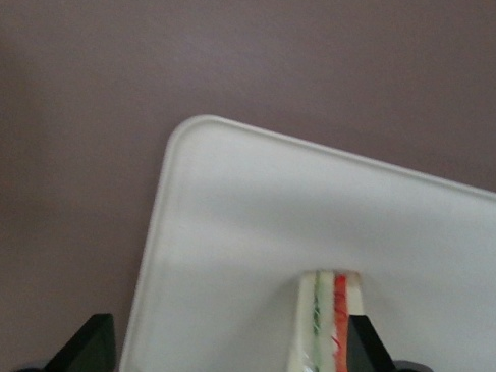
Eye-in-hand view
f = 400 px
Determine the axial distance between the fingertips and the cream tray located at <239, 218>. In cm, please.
16.9

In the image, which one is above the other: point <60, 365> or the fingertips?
the fingertips

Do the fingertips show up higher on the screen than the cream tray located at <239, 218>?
no

